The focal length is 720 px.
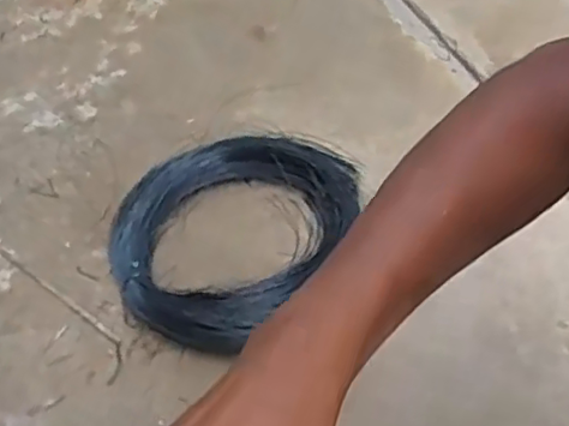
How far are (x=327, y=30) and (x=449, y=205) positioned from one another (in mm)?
902

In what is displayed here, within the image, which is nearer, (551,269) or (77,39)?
(551,269)

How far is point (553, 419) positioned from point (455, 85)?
0.54 m

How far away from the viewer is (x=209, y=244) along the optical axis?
920 millimetres

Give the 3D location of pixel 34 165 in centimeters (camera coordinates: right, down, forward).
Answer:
(-35.7, -6.9, 104.5)

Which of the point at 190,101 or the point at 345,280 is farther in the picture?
the point at 190,101

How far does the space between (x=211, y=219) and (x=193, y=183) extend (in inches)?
2.06

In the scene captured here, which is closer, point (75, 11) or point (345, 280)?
point (345, 280)

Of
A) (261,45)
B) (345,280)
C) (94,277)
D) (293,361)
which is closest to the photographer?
(293,361)

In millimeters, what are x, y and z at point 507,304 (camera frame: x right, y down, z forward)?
(251, 103, 806)

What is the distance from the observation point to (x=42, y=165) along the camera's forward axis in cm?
104.4

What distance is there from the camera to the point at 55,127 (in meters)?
1.10

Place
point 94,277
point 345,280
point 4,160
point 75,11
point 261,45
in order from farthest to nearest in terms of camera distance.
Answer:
point 75,11, point 261,45, point 4,160, point 94,277, point 345,280

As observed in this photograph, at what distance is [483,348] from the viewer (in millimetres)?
774

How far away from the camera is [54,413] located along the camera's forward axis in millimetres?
785

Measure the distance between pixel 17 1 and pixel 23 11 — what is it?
3.4 cm

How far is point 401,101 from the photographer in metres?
1.07

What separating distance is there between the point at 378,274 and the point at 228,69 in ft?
2.86

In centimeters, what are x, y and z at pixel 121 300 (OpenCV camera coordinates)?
(-19.3, 10.4, 86.4)

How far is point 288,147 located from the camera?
94.7 centimetres

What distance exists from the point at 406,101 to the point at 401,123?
4.9cm

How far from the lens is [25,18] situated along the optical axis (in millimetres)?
1313

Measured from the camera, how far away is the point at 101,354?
0.83m
